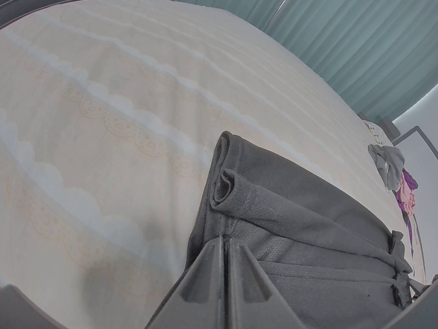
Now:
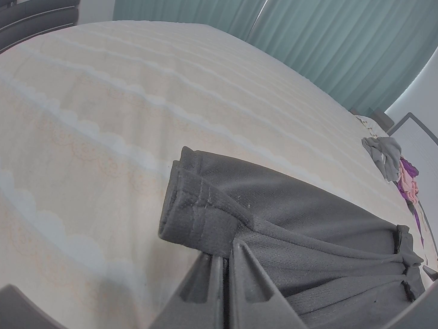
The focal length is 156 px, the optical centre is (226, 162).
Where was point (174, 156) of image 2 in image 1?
[211, 142]
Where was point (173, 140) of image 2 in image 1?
[208, 126]
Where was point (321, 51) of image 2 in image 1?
[337, 52]
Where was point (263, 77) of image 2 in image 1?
[283, 72]
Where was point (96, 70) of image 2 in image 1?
[125, 45]
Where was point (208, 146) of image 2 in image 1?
[240, 135]
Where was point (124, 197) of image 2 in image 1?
[164, 178]
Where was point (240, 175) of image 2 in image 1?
[272, 166]
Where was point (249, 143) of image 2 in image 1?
[274, 137]
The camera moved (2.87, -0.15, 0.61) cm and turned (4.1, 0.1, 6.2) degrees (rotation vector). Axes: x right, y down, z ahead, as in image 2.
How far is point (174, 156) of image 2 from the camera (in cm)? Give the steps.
Match in image 1: (211, 142)
Lens distortion: small
Corrected for the turn = (211, 142) rotated by (-4.1, -0.1, -6.2) degrees = (209, 155)
Shift in x = 209 - 174 = 35 px
Pixels from centre = 209 - 226 = -17 px
Depth = (focal length * move right - pixels from centre * move ahead) / shift = (156 * 2.87 - (-17) * 0.61) / 35 = (447.72 - (-10.37)) / 35 = 458.09 / 35 = 13.1 cm
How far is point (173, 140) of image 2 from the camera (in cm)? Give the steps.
Match in image 1: (208, 126)
Lens distortion: small
Corrected for the turn = (208, 126) rotated by (-4.1, -0.1, -6.2) degrees = (205, 140)
Shift in x = 205 - 173 = 32 px
Pixels from centre = 205 - 226 = -21 px
Depth = (focal length * move right - pixels from centre * move ahead) / shift = (156 * 2.87 - (-21) * 0.61) / 32 = (447.72 - (-12.81)) / 32 = 460.53 / 32 = 14.4 cm
